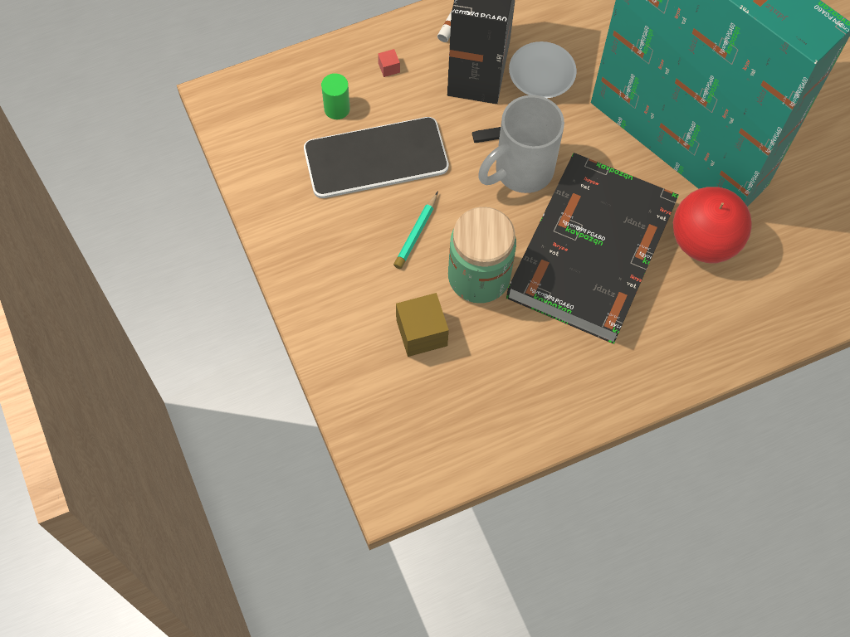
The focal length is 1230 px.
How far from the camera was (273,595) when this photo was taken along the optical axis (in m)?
2.157

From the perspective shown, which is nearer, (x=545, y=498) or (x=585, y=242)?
(x=585, y=242)

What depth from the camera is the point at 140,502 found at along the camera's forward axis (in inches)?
47.72

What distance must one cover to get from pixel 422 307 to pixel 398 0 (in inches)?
60.02

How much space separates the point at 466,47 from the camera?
1357 mm

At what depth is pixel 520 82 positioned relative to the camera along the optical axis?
1452 mm

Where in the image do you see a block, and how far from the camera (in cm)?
[422, 324], 128.7 cm

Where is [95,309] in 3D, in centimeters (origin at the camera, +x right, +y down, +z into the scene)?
(-41.9, -1.1, 156.6)

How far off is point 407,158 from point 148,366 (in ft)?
3.536

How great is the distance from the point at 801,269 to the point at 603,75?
308 mm

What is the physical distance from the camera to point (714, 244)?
4.299 feet

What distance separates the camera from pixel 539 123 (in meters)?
1.380

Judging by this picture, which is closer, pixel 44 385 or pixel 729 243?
pixel 44 385

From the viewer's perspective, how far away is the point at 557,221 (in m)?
1.354

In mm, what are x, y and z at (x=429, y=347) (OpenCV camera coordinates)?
(5, 31, 1313)

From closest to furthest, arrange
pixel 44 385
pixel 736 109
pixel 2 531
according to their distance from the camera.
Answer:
pixel 44 385 < pixel 736 109 < pixel 2 531

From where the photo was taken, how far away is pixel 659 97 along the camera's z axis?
133.6cm

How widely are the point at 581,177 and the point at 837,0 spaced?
0.428 m

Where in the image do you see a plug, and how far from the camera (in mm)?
(486,134), 1424 mm
